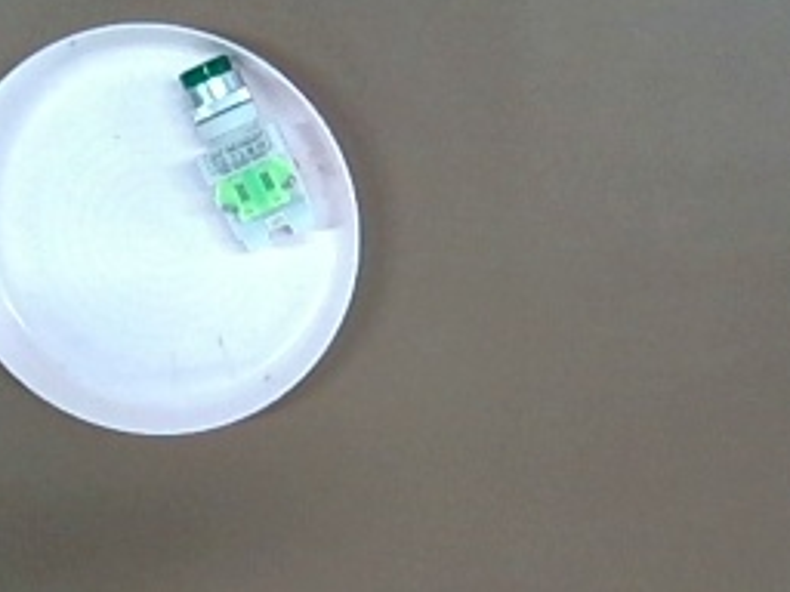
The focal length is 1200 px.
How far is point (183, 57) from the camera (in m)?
0.526
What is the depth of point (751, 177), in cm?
54.6
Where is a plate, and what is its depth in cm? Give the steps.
Position in the image: (106, 282)
Edges: (152, 23), (152, 433)
Apparent span = 433 − 23 = 410 px
True span ≈ 18.6 cm
Depth = focal length × true span ÷ apparent span = 1200 × 18.6 ÷ 410 = 54.4 cm
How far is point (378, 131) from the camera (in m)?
0.539
